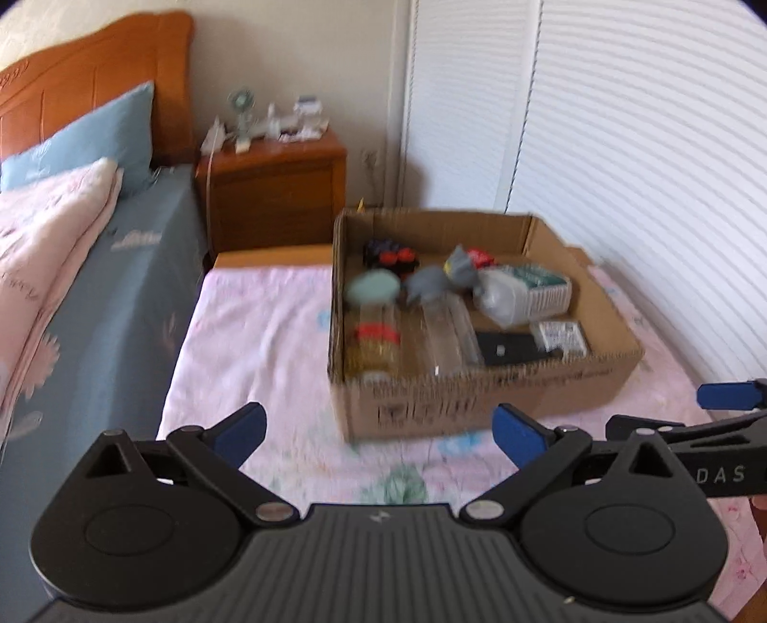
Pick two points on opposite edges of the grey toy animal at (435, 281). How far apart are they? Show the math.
Actual size ≈ 6.8 cm
Opposite edges: (407, 296), (473, 263)
Size in pixels = √((473 - 407)² + (296 - 263)²) = 74 px
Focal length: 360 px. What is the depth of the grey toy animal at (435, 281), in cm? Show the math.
Depth = focal length · actual size / size in pixels = 360 · 6.8 / 74 = 33.1 cm
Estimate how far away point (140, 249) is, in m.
0.618
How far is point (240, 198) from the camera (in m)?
1.003
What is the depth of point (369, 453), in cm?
25.7
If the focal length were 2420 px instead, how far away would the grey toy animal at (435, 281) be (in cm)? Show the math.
Depth = focal length · actual size / size in pixels = 2420 · 6.8 / 74 = 222.4 cm
